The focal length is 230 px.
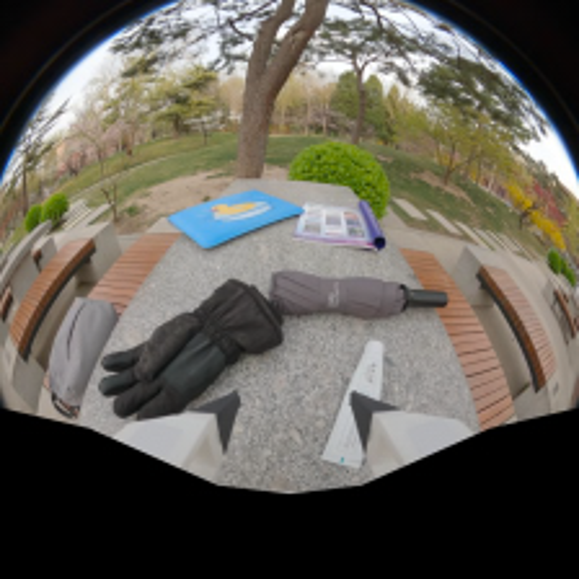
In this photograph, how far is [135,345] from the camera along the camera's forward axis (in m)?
0.276

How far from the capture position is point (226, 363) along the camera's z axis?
0.257 metres

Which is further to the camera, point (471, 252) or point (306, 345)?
point (471, 252)

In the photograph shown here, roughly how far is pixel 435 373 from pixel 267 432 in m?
0.250

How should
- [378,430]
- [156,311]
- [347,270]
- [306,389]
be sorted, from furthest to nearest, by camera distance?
[347,270], [156,311], [306,389], [378,430]

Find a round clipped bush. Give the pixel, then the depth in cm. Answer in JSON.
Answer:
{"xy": [342, 169], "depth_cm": 165.8}

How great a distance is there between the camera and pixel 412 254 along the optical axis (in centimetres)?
126.5

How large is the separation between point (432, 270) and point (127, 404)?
1444 mm

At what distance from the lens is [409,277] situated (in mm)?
458

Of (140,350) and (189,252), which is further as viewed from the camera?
(189,252)

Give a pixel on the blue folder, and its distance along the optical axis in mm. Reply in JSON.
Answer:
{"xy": [236, 215], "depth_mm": 570}

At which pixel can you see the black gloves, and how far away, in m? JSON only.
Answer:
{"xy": [195, 352], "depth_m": 0.241}

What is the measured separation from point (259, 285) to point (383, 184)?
6.430 feet

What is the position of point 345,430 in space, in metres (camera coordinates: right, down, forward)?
(0.060, 0.152, 0.207)

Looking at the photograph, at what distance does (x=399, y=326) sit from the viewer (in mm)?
340

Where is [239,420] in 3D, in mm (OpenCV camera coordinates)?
(-56, 143, 217)

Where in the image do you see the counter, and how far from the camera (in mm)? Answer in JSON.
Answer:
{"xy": [285, 376], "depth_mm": 267}

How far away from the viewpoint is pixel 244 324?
274mm

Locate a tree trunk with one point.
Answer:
(264, 91)

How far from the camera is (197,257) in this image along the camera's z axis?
460 mm

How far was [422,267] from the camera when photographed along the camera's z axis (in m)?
1.164

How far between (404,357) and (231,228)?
0.458 m
